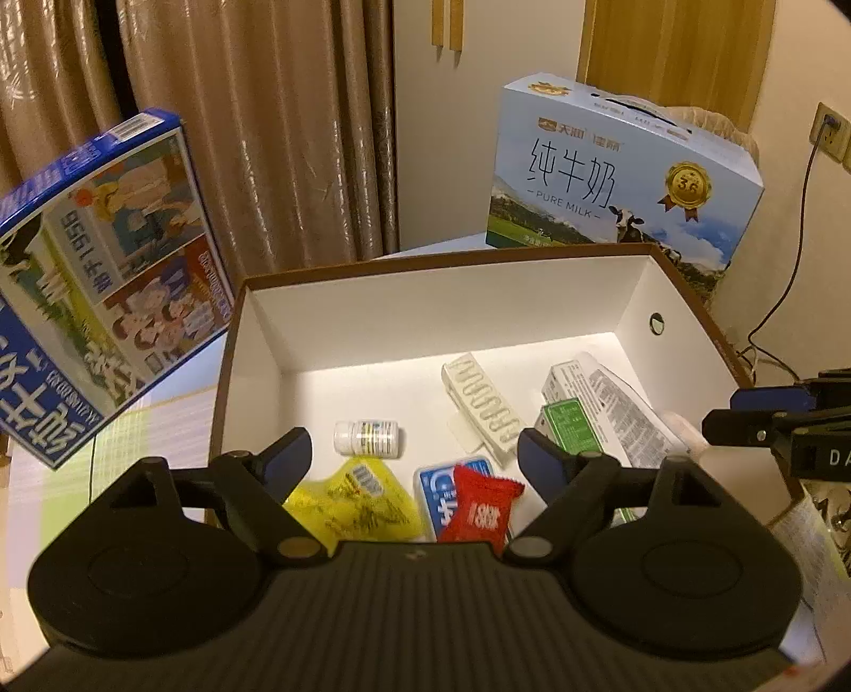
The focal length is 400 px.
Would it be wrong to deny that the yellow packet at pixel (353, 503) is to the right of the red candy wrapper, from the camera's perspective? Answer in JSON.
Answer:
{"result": "no"}
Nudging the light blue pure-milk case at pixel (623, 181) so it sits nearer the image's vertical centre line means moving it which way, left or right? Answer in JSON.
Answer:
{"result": "left"}
